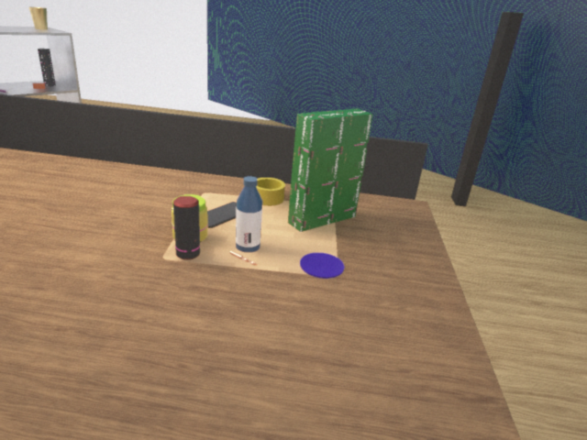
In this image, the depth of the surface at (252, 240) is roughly 0.95 metres.
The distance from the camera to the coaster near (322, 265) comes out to 0.94 metres.
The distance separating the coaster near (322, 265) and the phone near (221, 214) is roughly 0.32 metres.
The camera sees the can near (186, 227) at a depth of 0.88 metres.
